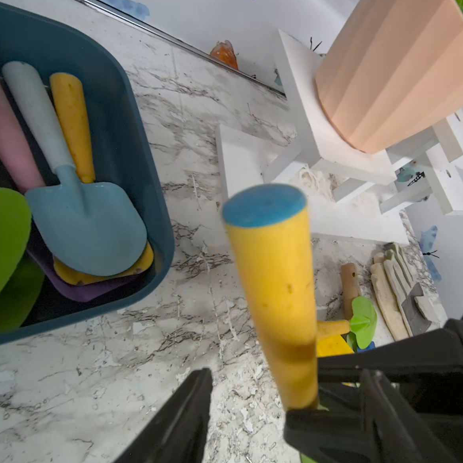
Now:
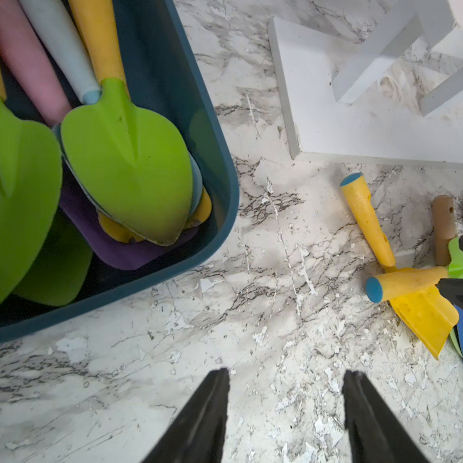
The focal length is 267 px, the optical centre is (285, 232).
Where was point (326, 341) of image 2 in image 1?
[244, 383]
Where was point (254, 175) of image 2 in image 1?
[192, 238]
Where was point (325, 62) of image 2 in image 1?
[258, 158]
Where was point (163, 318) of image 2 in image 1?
[93, 356]
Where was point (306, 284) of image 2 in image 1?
[229, 331]
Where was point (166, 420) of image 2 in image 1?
[80, 454]
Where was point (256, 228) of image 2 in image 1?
[189, 281]
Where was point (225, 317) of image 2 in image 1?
[151, 357]
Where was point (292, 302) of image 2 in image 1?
[215, 347]
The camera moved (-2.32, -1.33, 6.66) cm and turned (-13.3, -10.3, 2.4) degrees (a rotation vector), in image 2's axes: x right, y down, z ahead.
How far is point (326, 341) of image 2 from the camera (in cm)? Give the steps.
Match in image 1: (244, 383)
Lens distortion: small, but non-square pixels can throw off triangulation
Depth by eye ≈ 25.0 cm
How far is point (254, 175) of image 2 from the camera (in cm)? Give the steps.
Match in image 1: (192, 238)
Lens distortion: small
Without the rotation = (192, 238) rotated by (13.3, 10.3, -2.4) degrees = (241, 179)
Disparity in x = 241 - 254 = -13 px
Pixels from centre = 241 - 285 = -44 px
Depth = (focal length * move right - pixels from centre * move ahead) / disparity = (267 * (-2.32) - (-44) * 6.66) / (-13) = (-619.44 - (-293.04)) / (-13) = -326.4 / (-13) = 25.1 cm
